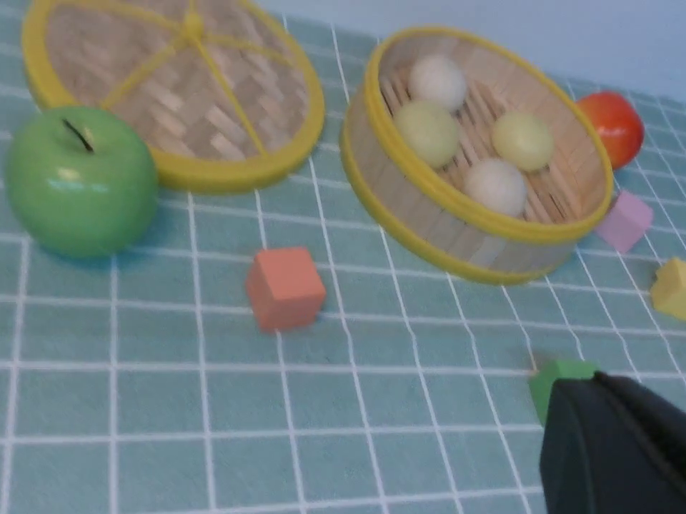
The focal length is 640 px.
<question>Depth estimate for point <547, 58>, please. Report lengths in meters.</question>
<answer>Depth: 0.73 m.</answer>
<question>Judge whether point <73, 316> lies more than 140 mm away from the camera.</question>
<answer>yes</answer>
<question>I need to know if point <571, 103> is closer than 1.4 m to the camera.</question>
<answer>yes</answer>
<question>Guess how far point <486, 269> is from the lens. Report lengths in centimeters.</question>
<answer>Depth: 51 cm.</answer>
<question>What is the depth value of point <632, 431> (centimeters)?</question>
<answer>Looks like 9 cm.</answer>
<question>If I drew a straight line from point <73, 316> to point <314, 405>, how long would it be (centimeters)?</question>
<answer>Approximately 15 cm.</answer>
